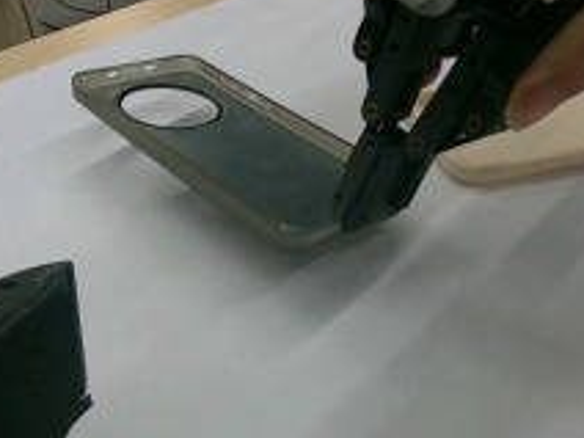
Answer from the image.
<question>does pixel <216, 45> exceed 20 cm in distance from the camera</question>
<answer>Yes.</answer>
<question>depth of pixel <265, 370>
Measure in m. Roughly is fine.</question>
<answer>Maybe 0.22 m.</answer>
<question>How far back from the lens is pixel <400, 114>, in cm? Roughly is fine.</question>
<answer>Maybe 21 cm.</answer>
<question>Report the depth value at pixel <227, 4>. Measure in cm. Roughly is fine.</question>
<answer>I'd estimate 50 cm.</answer>
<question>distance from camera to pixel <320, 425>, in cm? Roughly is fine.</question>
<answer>The camera is 20 cm from pixel <320, 425>.</answer>
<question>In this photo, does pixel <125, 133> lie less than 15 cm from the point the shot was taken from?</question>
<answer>No.</answer>
